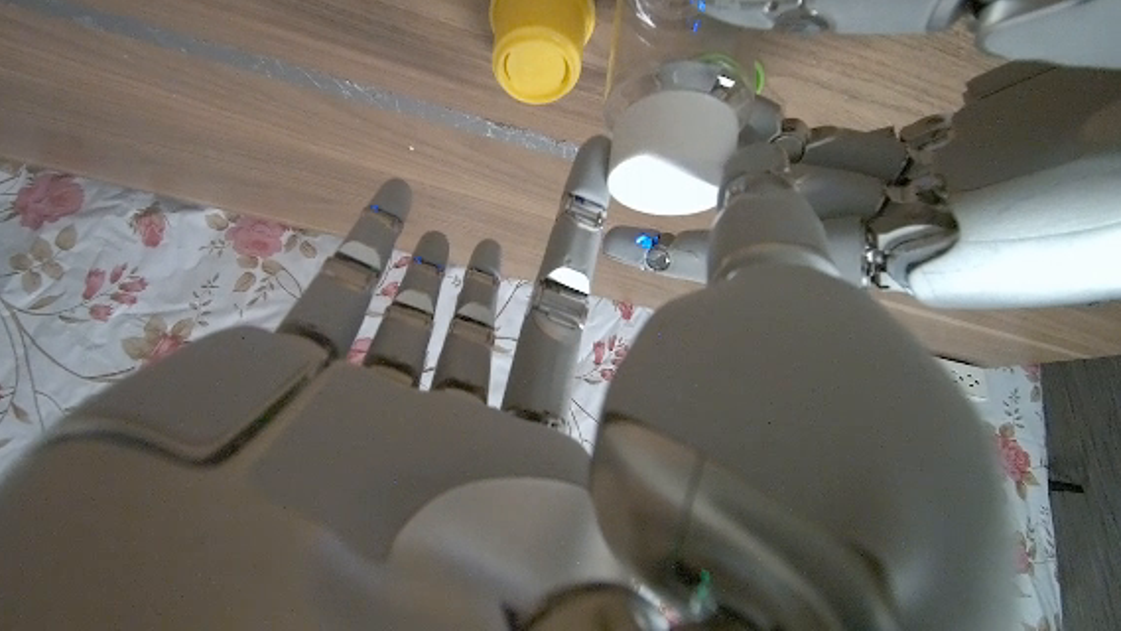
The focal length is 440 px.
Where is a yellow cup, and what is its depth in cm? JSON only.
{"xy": [540, 34], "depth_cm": 20.1}
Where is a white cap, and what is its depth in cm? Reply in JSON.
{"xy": [668, 154], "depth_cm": 12.8}
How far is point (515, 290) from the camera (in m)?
0.569
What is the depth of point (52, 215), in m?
0.462
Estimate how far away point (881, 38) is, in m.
0.216
